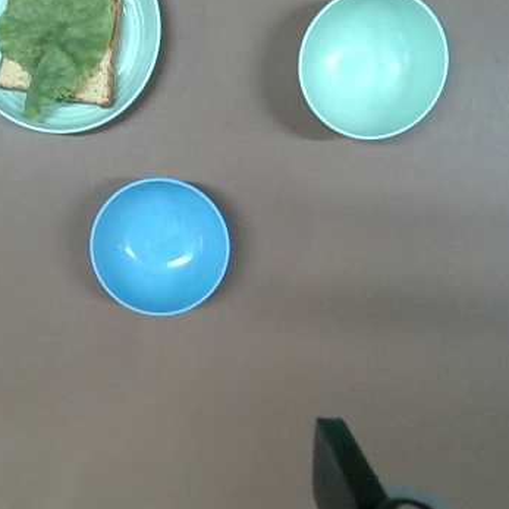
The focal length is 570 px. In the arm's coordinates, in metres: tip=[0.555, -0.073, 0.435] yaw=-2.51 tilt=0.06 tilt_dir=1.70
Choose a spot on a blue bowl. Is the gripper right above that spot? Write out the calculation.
Blue bowl: at (160, 242)
Spot straight below the gripper: (185, 236)
Error right in the picture ~ -0.026 m
Error up in the picture ~ -0.006 m
Picture right, in the arm's axes = (cos(yaw), sin(yaw)) = (cos(-2.51), sin(-2.51)) = (-0.807, -0.590)
Picture up, in the arm's axes = (-sin(yaw), cos(yaw)) = (0.590, -0.807)
Move = error right * picture right + error up * picture up = -0.026 * (-0.807, -0.590) + (-0.006) * (0.590, -0.807) = (0.017, 0.020) m
New position = tip + move = (0.555, -0.073) + (0.017, 0.020) = (0.572, -0.053) m
Distance to move = sqrt(0.017**2 + 0.020**2) = 0.026 m
Lined up (within 0.02 m)? 0.026 >= 0.02, so no
